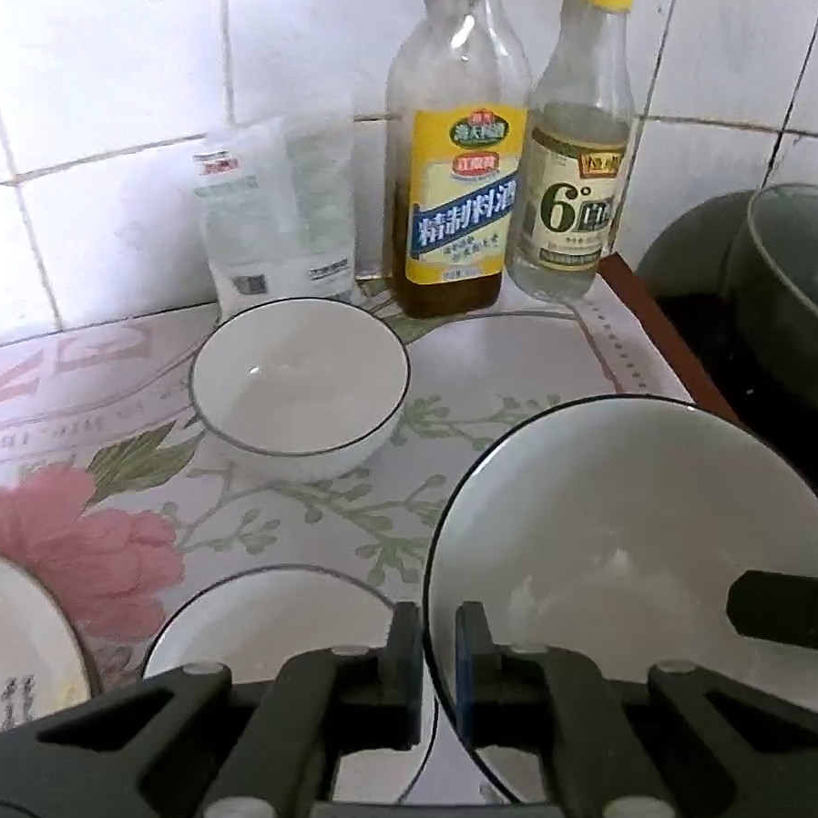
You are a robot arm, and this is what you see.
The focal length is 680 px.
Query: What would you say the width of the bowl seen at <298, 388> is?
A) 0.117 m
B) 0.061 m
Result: A
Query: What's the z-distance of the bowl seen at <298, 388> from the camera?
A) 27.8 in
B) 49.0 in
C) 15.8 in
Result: C
